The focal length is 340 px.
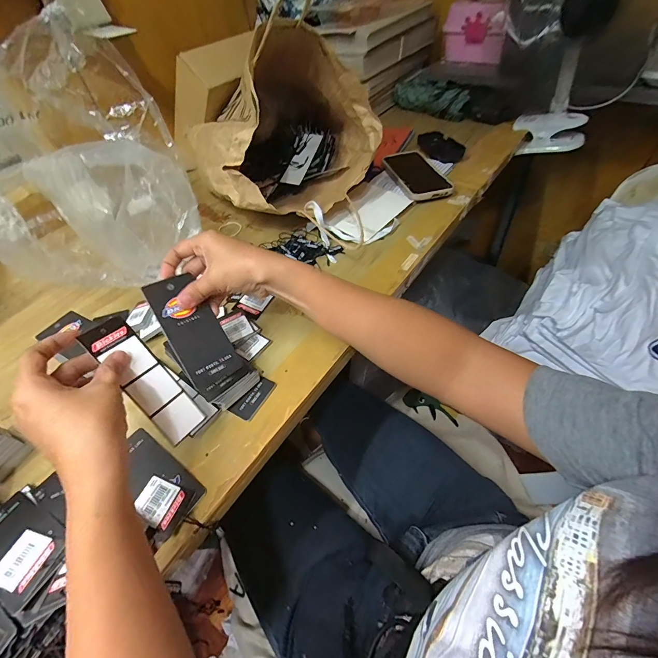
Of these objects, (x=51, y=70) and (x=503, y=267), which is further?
(x=503, y=267)

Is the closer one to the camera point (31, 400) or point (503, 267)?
point (31, 400)

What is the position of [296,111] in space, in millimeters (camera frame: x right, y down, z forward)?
(-62, -414, 641)

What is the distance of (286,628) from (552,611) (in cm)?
31.1

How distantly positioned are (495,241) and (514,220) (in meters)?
0.103

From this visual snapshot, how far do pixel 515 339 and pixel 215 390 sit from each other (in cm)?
60.0

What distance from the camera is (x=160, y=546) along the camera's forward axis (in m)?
0.273

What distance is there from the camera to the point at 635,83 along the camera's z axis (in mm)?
614

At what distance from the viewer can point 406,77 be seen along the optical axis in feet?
2.705

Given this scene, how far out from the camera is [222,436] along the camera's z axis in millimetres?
332

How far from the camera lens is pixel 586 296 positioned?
0.577 meters

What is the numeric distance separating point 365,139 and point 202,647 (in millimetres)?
1256

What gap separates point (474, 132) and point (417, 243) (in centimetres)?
48.8

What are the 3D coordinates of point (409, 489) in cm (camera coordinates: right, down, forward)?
(11.1, 22.2, 46.5)

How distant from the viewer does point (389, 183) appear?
0.605 metres

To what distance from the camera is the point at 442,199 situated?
561 mm

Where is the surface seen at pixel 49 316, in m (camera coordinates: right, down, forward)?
(-0.396, -0.018, 0.478)

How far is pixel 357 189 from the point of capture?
1.880 feet

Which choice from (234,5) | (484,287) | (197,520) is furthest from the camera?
(484,287)

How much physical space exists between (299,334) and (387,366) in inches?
4.96

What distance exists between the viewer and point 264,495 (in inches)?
18.24

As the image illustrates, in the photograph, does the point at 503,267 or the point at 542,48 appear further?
the point at 503,267

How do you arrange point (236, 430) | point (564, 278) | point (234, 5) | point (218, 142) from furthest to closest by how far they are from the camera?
1. point (234, 5)
2. point (564, 278)
3. point (218, 142)
4. point (236, 430)
